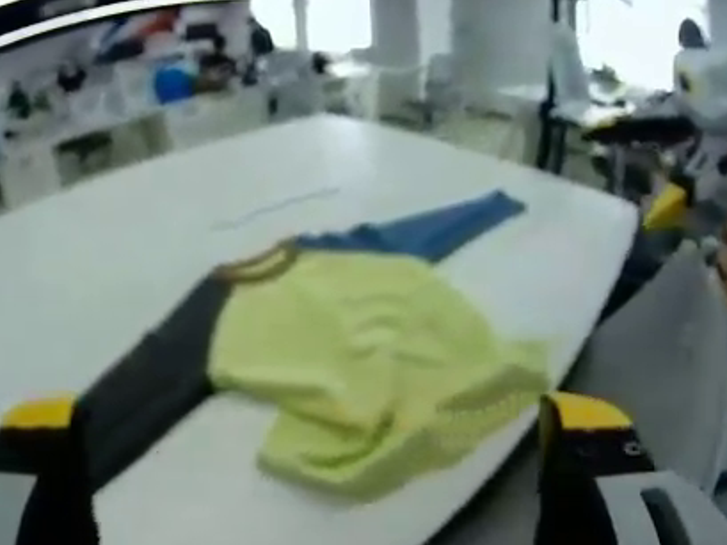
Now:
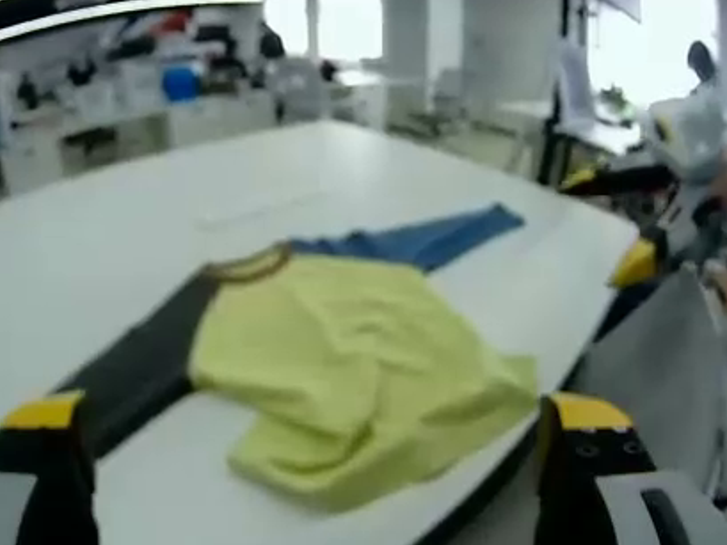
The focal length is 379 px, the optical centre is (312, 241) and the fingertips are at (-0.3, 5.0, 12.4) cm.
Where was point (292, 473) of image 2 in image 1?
[318, 466]
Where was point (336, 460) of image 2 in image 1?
[360, 451]
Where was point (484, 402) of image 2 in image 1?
[498, 387]
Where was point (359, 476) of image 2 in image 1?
[384, 465]
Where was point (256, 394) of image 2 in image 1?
[278, 393]
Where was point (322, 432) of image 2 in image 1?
[344, 425]
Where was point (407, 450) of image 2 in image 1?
[428, 437]
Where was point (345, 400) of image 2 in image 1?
[364, 393]
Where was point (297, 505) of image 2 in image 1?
[324, 497]
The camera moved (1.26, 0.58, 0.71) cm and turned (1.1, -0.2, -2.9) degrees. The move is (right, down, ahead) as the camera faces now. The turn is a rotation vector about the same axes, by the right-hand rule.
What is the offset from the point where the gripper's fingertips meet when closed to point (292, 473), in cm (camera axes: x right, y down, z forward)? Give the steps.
Match in image 1: (318, 466)
Lens distortion: too large to triangulate
Estimated depth ≈ 25.6 cm
Right of the camera ≈ -1.6 cm
Down from the camera ≈ 18.2 cm
From the fingertips = (right, down, depth) − fingertips = (-1.6, 18.2, 25.6) − (-0.3, 5.0, 12.4) = (-1.3, 13.2, 13.2) cm
Between the fingers? no
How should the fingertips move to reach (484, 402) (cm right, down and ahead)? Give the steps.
Match in image 1: (498, 387)
Lens distortion: too large to triangulate
Estimated depth ≈ 29.8 cm
Right of the camera ≈ 15.7 cm
Down from the camera ≈ 14.7 cm
From the fingertips = (right, down, depth) − fingertips = (15.7, 14.7, 29.8) − (-0.3, 5.0, 12.4) = (16.0, 9.7, 17.4) cm
Between the fingers? no
